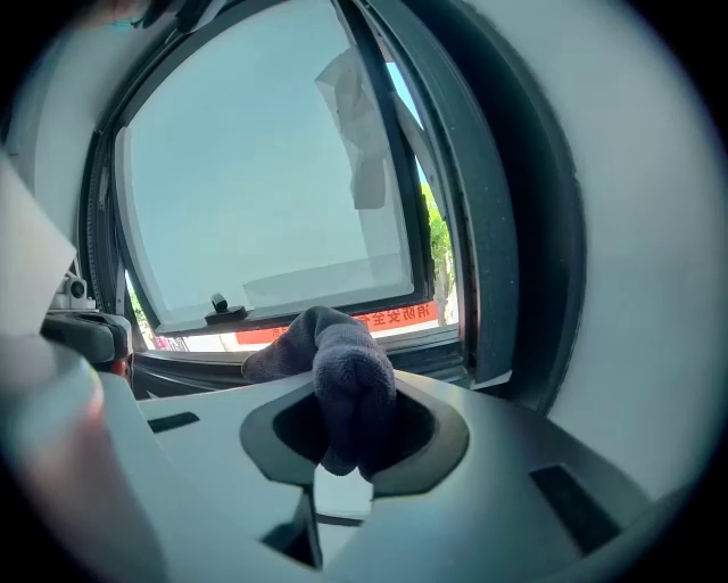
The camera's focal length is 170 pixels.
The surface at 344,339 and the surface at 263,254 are 283 millimeters apart.
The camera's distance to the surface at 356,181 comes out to 189 millimeters.
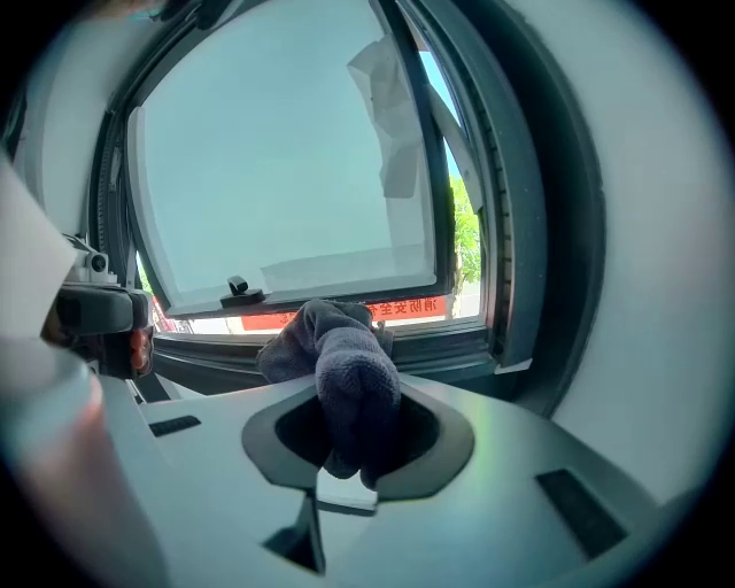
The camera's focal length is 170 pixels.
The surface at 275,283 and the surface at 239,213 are 159 millimeters apart.
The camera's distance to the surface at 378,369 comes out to 77 millimeters.
